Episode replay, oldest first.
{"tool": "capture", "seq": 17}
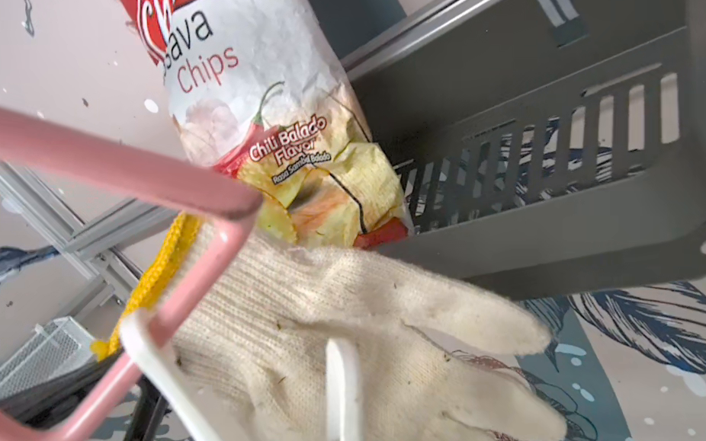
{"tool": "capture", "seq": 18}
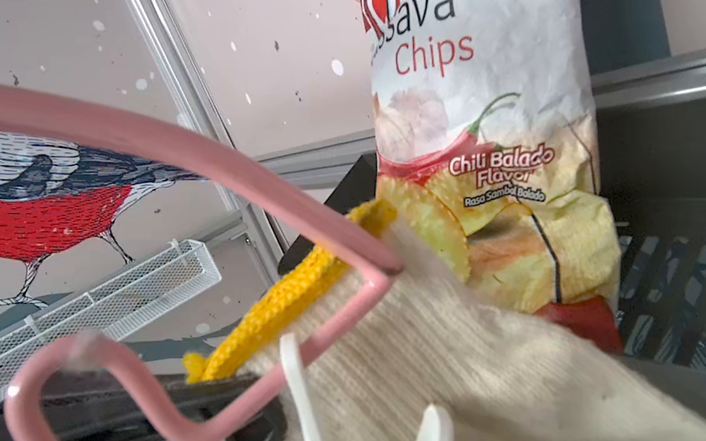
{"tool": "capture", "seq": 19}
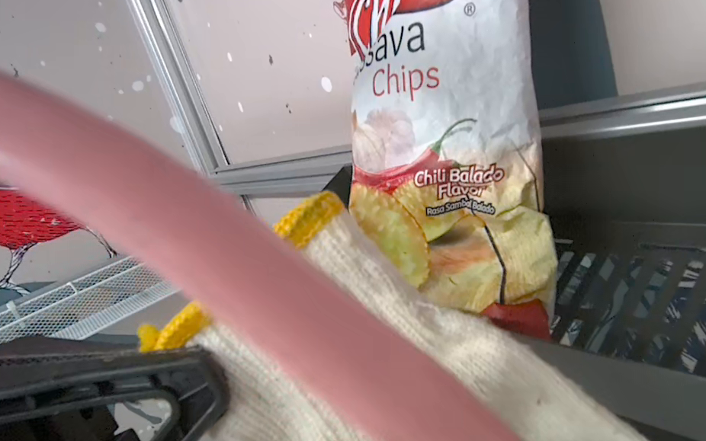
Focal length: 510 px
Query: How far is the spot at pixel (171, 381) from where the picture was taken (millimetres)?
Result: I'd estimate 141 millimeters.
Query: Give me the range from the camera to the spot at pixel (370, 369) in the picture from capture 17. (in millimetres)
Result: I'd estimate 216 millimeters.
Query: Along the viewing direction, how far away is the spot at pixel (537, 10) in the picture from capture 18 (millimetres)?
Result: It's about 208 millimeters away.
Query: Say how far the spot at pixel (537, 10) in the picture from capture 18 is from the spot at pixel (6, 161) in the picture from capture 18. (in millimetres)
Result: My estimate is 684 millimeters.
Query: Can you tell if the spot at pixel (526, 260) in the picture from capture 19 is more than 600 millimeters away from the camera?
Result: no
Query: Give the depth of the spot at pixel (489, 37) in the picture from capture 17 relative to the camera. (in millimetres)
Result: About 269 millimeters from the camera.
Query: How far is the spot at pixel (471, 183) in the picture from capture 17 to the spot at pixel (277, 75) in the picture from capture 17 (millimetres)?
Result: They're about 117 millimeters apart.
